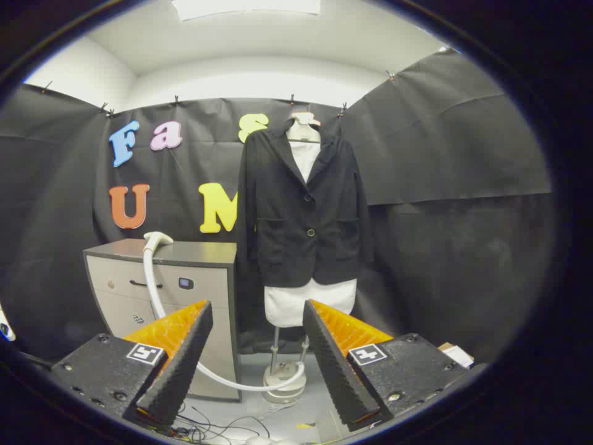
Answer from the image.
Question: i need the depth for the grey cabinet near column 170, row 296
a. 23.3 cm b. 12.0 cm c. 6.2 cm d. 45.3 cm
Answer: d

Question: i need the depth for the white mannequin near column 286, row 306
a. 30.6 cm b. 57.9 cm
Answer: b

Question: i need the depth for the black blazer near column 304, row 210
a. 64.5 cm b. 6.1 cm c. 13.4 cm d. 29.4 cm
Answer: a

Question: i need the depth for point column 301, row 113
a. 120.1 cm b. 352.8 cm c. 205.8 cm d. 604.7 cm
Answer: a

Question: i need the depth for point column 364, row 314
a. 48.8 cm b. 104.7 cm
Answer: b

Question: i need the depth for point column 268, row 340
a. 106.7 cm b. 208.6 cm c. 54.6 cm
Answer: a

